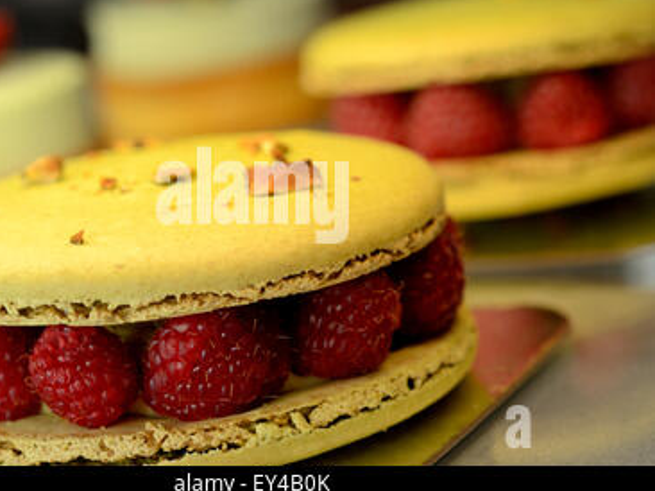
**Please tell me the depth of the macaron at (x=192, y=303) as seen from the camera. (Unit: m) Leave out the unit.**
0.273

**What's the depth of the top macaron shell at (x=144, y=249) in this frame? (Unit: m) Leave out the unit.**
0.275

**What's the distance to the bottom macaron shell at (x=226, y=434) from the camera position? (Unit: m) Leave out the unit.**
0.281

